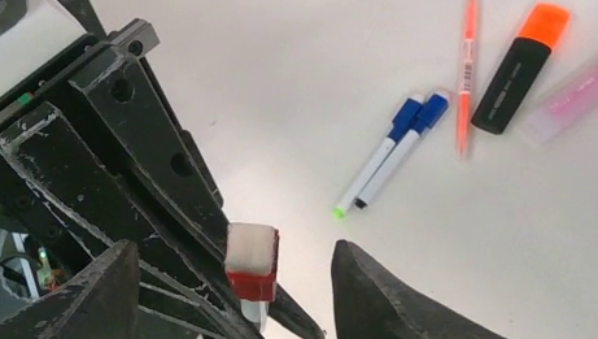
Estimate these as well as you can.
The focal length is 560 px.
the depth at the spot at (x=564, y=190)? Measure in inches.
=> 15.5in
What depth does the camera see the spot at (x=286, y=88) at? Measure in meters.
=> 0.486m
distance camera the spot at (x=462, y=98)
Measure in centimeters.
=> 43.5cm
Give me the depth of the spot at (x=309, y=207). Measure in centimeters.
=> 43.9cm
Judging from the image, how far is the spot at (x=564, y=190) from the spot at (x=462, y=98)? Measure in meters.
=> 0.097m
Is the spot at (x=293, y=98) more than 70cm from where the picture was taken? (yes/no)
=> No
